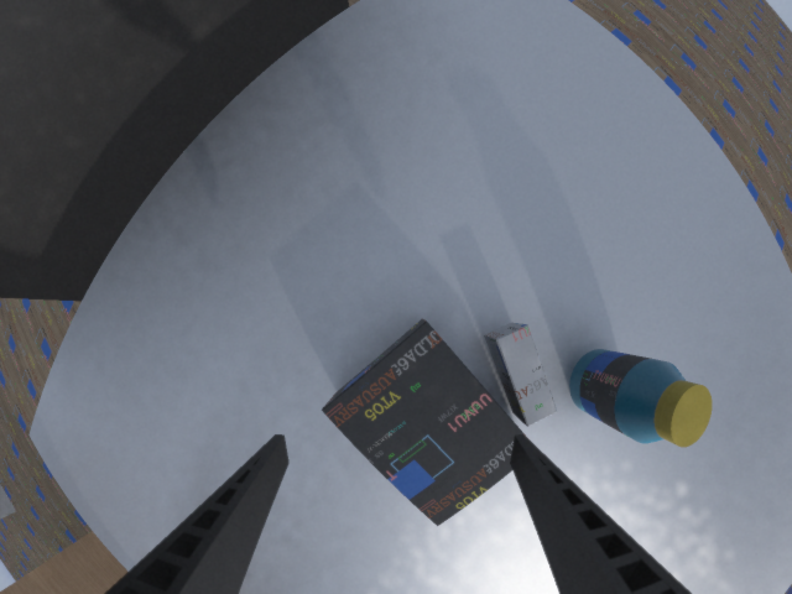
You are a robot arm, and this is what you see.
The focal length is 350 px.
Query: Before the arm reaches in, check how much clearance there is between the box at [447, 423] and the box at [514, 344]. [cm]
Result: 0.4 centimetres.
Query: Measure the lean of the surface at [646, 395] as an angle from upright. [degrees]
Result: 27 deg.
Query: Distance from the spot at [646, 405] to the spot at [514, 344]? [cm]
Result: 7.8 centimetres.
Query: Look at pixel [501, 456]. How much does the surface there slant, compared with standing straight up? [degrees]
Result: 90 deg.
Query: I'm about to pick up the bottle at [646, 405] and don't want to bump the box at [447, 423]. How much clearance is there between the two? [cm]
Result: 4.3 centimetres.
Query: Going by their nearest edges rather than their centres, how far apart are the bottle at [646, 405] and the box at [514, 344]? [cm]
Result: 2.3 centimetres.
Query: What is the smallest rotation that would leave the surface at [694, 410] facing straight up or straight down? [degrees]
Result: 0 deg.
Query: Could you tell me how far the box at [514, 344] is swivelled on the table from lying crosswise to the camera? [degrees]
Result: 68 deg.
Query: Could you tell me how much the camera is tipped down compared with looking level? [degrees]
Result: 87 deg.
